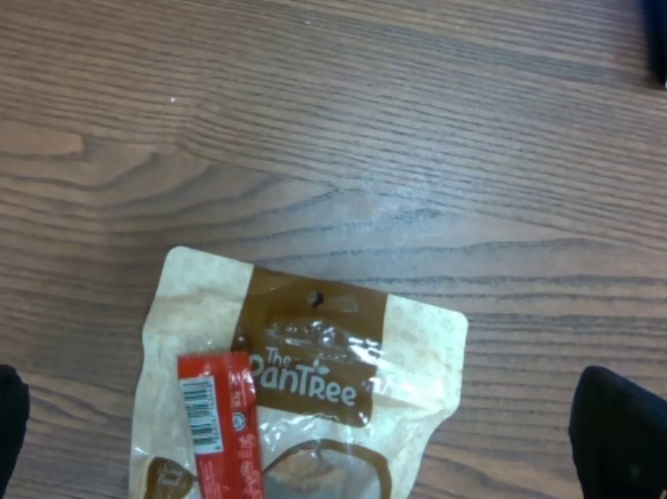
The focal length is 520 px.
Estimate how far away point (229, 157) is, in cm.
26.9
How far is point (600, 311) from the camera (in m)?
0.27
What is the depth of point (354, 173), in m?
0.27
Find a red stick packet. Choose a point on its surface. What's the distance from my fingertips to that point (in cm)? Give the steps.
Where the fingertips would meet: pixel (285, 396), depth ≈ 9.5 cm
Red stick packet: pixel (216, 381), depth ≈ 23.1 cm
Forward = object depth - fingertip depth = 23.1 - 9.5 = 13.6 cm
Right of the fingertips ≈ -3.2 cm
Down from the fingertips ≈ 4.1 cm
Distance = √(forward² + right² + down²) = √(13.6² + (-3.2)² + 4.1²) = 14.6 cm
